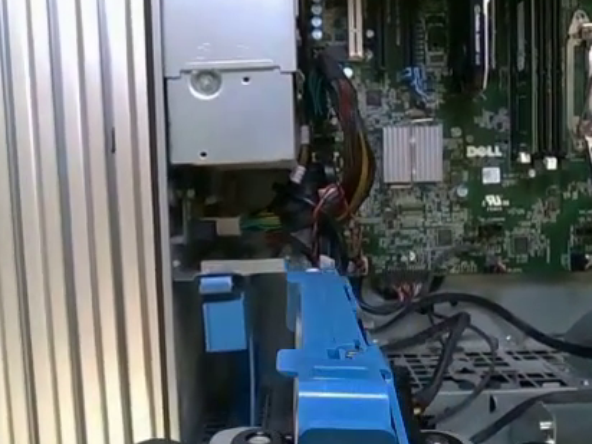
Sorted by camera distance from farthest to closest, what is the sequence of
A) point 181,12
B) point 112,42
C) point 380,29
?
point 112,42 > point 380,29 > point 181,12

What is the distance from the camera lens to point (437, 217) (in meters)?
0.439

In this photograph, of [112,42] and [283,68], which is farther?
[112,42]

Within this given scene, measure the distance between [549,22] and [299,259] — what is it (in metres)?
0.261

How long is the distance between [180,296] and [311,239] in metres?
0.116

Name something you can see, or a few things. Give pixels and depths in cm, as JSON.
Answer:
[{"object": "motherboard", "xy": [518, 94], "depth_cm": 43.0}, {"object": "silver power supply", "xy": [232, 38], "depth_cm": 28.5}, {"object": "blue rail", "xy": [338, 411], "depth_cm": 10.8}]

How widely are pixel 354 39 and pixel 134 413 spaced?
348 millimetres

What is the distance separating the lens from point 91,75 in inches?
18.12

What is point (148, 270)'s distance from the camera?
18.45 inches

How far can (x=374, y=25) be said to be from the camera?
42.8cm

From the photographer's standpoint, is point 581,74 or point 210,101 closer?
point 210,101

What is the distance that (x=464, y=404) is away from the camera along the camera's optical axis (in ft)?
1.189

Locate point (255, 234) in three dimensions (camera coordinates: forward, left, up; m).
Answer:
(0.369, 0.027, -0.008)

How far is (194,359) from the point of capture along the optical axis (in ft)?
1.100

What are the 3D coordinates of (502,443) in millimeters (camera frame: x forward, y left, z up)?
(346, -126, -135)

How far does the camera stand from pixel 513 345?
44.8 cm

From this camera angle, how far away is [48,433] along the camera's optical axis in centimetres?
47.2

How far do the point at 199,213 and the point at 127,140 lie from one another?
0.563 ft
